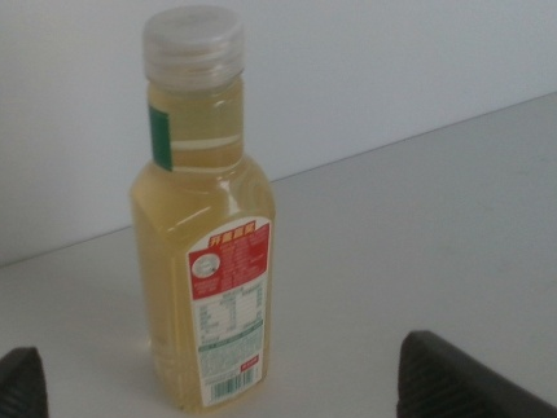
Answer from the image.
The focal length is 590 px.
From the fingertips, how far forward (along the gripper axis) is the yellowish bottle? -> Approx. 13.1 cm.
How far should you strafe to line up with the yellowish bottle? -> Left 0.6 cm.
